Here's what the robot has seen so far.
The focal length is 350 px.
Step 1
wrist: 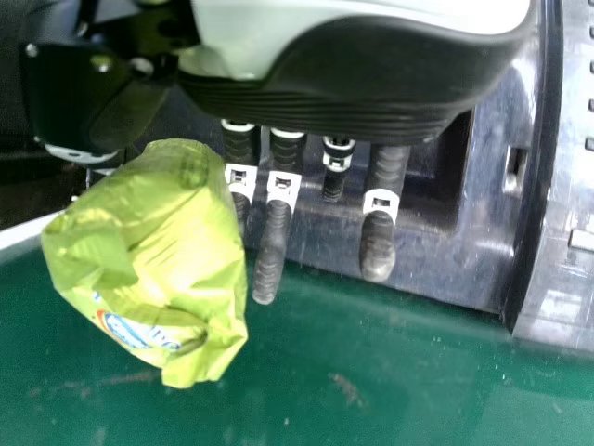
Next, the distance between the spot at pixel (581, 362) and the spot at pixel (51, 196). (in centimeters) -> 35.8
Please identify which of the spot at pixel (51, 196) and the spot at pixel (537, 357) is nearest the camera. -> spot at pixel (537, 357)
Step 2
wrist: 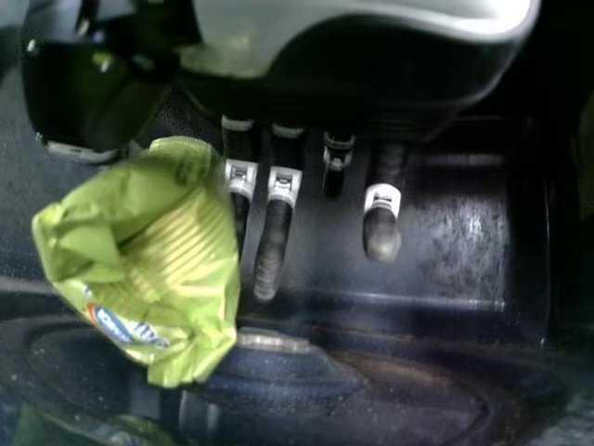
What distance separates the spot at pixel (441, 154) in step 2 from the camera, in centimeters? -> 27.6
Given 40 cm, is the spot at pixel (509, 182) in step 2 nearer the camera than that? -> Yep
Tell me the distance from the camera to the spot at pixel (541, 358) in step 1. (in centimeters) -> 14.9
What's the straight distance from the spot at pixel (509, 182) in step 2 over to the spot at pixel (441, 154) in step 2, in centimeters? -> 6.0
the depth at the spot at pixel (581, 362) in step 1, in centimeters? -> 14.3
